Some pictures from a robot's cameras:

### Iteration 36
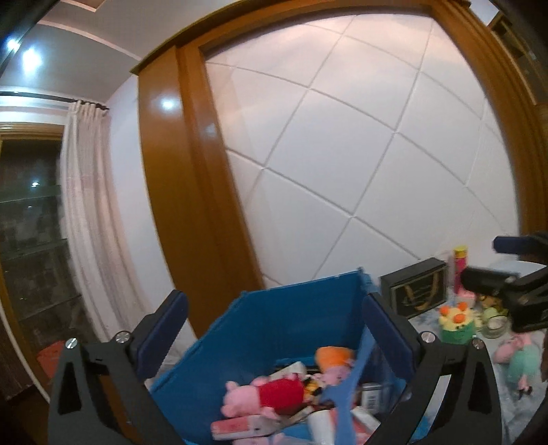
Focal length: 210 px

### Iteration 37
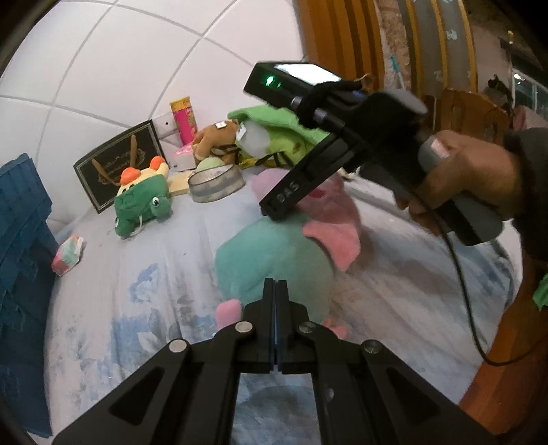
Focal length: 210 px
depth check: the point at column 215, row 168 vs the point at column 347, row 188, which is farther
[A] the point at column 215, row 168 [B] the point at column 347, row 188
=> A
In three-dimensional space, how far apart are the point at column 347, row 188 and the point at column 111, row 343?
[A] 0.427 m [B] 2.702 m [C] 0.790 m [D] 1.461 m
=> A
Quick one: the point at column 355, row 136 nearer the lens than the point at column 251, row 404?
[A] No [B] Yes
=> B
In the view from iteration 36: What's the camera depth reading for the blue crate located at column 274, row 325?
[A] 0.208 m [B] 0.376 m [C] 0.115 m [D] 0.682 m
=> D
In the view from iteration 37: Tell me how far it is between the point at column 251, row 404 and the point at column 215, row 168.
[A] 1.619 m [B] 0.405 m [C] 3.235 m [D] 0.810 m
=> B
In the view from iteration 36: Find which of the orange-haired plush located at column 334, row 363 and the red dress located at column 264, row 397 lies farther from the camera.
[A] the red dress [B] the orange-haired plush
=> B
